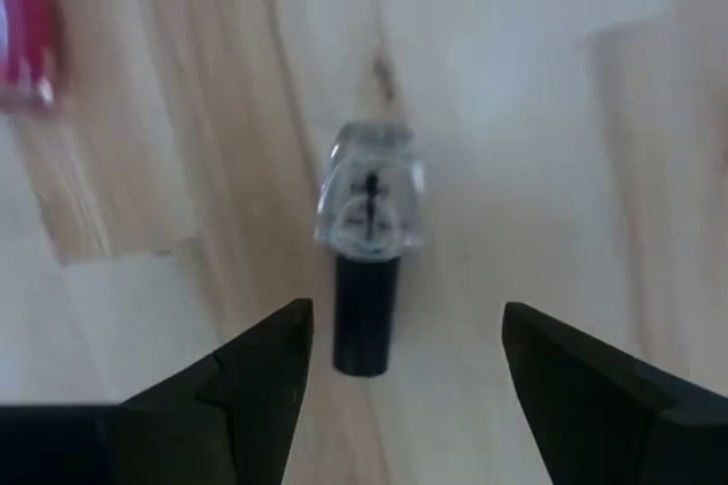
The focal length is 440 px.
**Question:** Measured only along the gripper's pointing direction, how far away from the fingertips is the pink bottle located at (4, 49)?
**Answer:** About 0.016m along the axis.

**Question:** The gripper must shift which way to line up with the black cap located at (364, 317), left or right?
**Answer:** The answer is left.

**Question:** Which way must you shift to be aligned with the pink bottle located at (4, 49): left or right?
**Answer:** Hmm, left.

